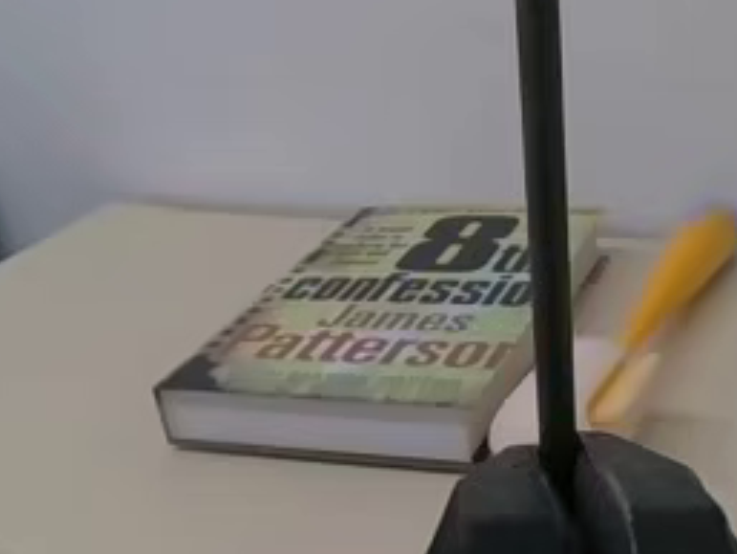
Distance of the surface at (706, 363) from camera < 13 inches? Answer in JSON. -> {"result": false}
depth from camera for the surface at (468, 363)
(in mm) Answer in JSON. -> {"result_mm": 519}
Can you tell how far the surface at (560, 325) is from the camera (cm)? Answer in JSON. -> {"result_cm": 9.5}
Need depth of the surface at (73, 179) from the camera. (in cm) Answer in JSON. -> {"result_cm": 95.4}
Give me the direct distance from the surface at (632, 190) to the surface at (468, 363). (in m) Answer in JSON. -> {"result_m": 0.225}
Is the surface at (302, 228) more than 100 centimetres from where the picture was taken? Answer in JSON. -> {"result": false}
